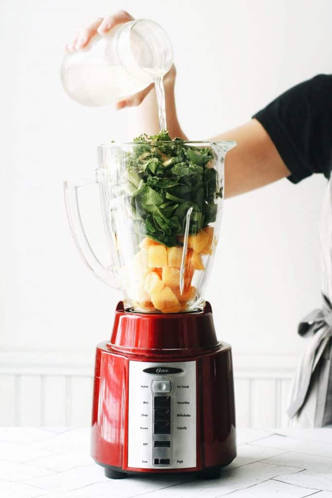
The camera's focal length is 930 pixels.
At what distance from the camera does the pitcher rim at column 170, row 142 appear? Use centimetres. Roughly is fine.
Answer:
97 cm
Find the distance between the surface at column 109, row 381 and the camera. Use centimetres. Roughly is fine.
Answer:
100 cm
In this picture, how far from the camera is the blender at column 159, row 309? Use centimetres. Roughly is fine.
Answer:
101 cm
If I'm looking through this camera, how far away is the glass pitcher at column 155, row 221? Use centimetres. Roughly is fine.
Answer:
99 cm
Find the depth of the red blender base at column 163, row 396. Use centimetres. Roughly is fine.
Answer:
97 cm
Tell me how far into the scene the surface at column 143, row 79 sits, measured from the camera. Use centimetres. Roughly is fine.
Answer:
109 cm
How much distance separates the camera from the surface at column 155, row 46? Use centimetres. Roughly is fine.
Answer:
109 cm
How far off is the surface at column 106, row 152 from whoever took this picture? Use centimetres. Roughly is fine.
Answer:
102 cm
